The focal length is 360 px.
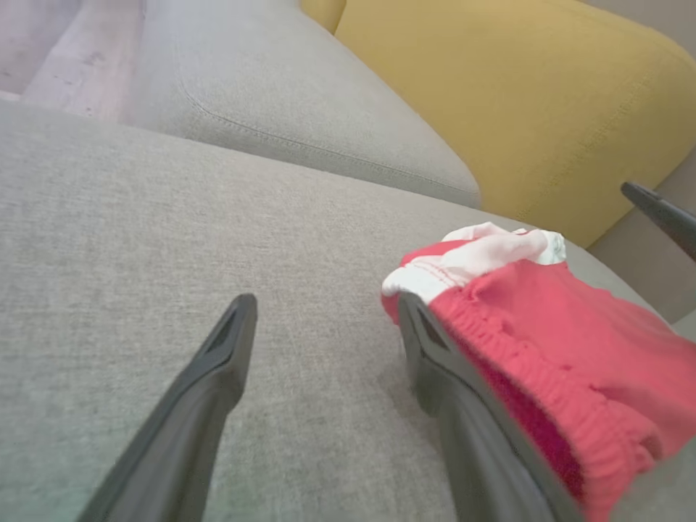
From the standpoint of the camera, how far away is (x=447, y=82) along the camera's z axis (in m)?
0.860

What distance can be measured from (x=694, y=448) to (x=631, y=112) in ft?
1.785

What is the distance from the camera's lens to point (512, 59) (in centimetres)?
73.0

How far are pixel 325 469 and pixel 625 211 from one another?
89.9 cm

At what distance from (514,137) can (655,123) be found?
21.4 cm

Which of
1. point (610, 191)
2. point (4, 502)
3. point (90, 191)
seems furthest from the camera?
point (610, 191)

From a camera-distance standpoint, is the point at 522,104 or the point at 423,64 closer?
the point at 522,104

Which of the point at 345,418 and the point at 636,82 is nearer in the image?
the point at 345,418

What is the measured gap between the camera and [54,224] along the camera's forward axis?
133 mm

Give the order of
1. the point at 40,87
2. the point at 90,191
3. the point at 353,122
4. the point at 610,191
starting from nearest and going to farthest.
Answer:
the point at 90,191 < the point at 353,122 < the point at 610,191 < the point at 40,87

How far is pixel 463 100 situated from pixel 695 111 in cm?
40.3

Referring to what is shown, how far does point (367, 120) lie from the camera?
55.4 centimetres

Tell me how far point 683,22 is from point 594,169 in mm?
463

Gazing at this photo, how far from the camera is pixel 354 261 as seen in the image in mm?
208

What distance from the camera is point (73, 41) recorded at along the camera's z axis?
1114 mm

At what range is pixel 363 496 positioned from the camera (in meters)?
0.112

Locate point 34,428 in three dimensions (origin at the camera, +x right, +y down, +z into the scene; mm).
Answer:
(-83, 44, 84)

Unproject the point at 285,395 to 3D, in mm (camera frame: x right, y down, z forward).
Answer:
(-23, 49, 125)

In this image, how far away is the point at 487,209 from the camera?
73.7 centimetres

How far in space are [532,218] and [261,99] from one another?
1.769ft

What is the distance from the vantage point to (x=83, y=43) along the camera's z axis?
3.730ft

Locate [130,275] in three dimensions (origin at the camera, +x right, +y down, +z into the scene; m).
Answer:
(-0.084, 0.006, 0.131)

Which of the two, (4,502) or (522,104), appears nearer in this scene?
(4,502)
